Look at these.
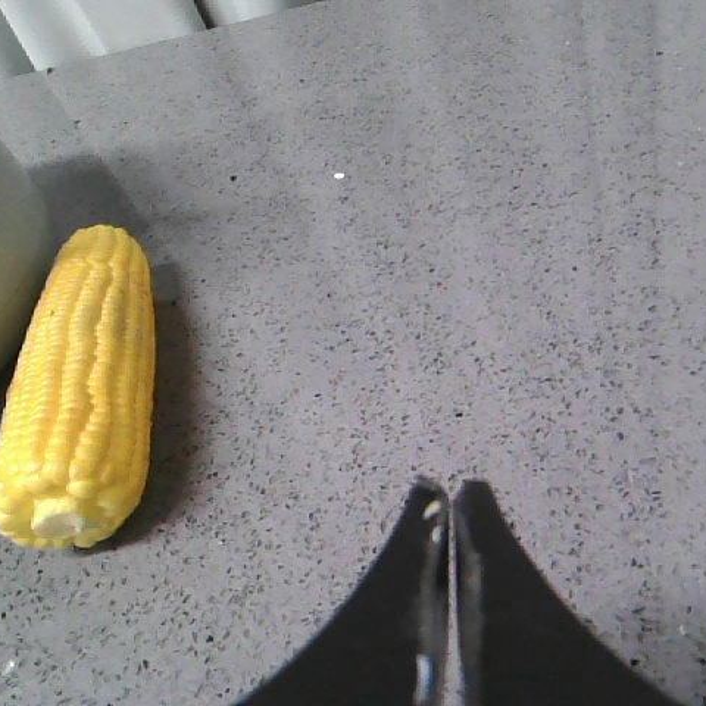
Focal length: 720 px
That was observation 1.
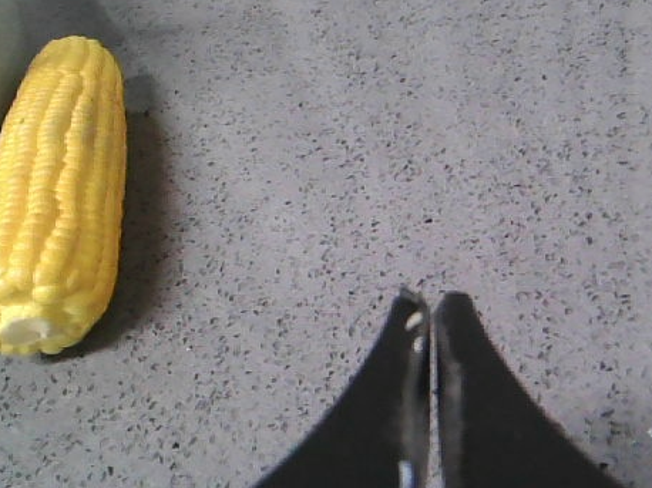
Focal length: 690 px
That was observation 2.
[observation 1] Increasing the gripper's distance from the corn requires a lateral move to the right.
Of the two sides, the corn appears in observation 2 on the left.
